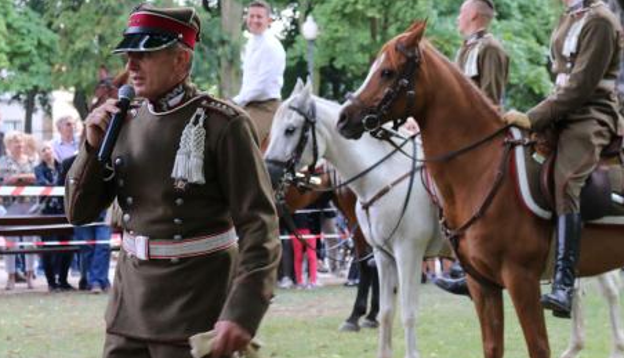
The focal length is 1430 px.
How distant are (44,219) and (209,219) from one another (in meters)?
14.7

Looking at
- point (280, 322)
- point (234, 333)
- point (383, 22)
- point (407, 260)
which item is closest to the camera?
point (234, 333)

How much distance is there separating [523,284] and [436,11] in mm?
25837

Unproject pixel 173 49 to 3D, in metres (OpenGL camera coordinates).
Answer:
(-0.54, 0.51, -5.59)

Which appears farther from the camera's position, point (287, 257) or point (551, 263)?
point (287, 257)

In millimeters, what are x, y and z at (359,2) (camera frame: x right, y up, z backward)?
(1114, 4133, -33338)

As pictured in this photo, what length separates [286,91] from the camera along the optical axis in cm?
4285

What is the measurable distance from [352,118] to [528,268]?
1565 millimetres

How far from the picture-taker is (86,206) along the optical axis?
18.6ft

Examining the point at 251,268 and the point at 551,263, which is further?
the point at 551,263

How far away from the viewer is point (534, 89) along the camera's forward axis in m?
37.3

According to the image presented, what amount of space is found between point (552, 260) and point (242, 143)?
441 centimetres

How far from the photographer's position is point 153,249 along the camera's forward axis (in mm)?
5483

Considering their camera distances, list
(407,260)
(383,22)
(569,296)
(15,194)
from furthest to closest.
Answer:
(383,22) → (15,194) → (407,260) → (569,296)

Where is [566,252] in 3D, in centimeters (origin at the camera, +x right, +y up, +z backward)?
(164, -47, -914)

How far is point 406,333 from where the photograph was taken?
1112 cm

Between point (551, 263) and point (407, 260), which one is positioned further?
point (407, 260)

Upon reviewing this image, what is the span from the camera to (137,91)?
5579mm

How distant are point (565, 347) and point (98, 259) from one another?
329 inches

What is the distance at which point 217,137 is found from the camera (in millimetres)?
5496

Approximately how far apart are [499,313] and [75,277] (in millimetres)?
14753

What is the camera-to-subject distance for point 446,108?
30.9 ft

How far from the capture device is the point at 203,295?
5.46 meters
